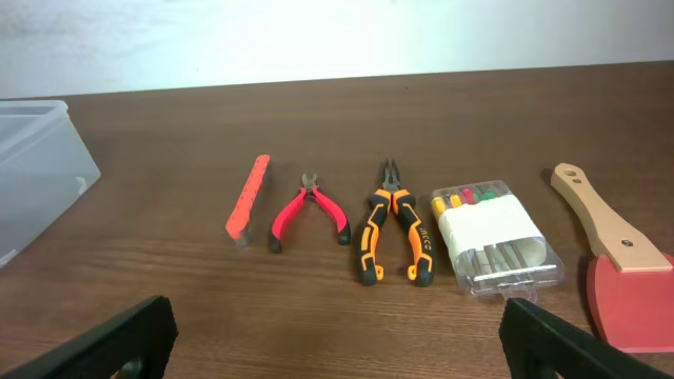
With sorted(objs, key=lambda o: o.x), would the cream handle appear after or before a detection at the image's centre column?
After
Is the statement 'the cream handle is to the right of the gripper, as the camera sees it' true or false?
True
